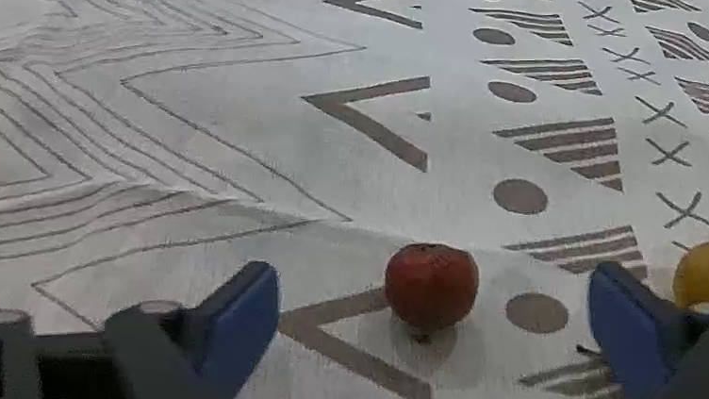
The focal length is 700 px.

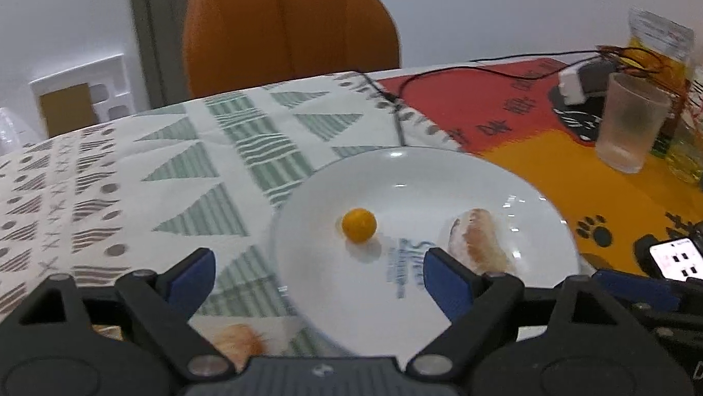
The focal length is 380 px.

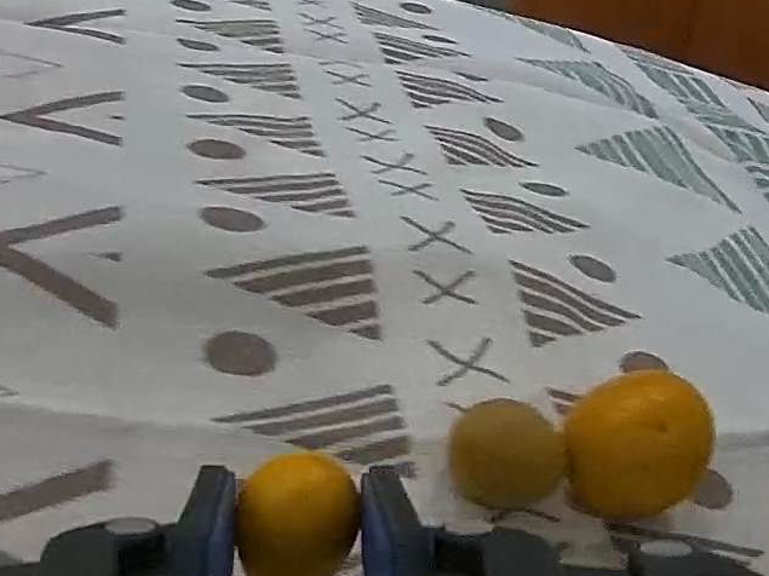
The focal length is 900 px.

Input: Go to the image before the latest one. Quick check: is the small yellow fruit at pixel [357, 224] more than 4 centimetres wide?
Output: No.
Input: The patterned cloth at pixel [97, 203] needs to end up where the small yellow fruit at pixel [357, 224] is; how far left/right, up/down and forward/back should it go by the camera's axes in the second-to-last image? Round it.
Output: Right 24 centimetres; down 0 centimetres; back 5 centimetres.
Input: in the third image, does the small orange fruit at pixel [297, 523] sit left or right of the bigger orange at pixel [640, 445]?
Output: Left.
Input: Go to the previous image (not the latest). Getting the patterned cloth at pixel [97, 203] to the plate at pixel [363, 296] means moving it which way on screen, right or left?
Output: Right.
